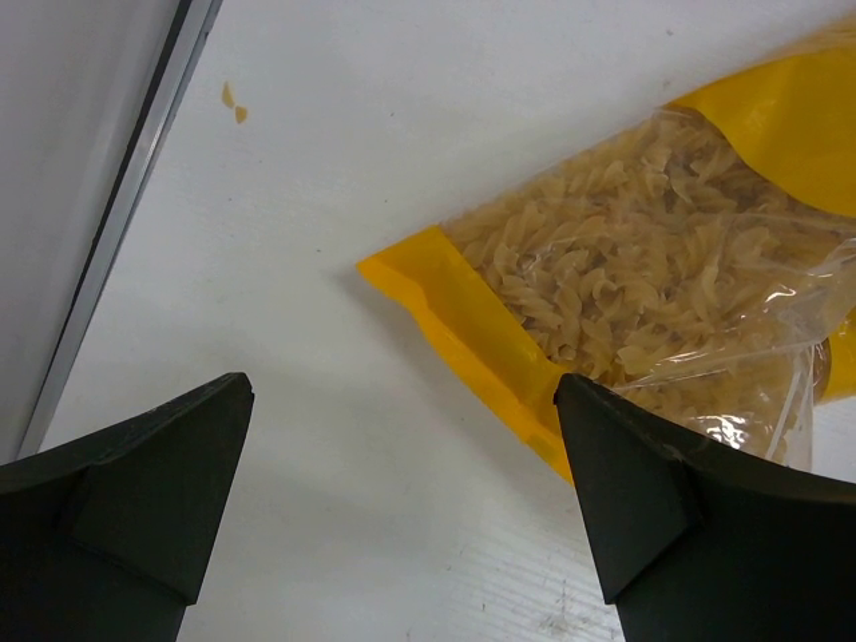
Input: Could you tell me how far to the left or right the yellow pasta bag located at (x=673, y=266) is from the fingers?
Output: 87 mm right.
